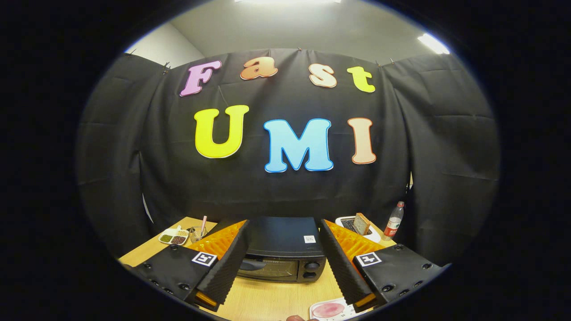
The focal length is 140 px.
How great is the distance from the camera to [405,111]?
0.652 m

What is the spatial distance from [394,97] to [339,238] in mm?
1094

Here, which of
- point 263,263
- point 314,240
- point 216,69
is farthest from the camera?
point 216,69

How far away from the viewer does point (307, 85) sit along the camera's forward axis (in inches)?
29.01

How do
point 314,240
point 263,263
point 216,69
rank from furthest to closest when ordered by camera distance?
point 216,69
point 314,240
point 263,263

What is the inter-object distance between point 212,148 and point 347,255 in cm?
76.0

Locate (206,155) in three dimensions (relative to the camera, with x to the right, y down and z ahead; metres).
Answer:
(-0.437, -0.046, 0.663)

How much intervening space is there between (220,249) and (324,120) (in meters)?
0.791

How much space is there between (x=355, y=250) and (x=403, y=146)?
0.949 meters

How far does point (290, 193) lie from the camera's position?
73.2 cm

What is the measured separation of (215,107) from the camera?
0.667 meters

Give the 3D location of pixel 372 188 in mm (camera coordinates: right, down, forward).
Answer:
(526, 184, 787)

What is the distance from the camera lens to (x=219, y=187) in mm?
681

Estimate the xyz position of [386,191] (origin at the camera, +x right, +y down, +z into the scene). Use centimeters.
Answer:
(62.4, 21.2, 75.9)

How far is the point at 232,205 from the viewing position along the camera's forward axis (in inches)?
27.22

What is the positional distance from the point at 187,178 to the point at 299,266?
0.736 m

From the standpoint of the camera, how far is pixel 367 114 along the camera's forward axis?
77.0 cm

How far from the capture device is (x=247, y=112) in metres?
0.696

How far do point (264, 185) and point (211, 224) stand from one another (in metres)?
0.413

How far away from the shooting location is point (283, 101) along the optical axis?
0.721m

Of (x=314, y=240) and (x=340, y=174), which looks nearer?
(x=314, y=240)

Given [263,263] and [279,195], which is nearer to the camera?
[263,263]

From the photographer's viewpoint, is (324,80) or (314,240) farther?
(324,80)
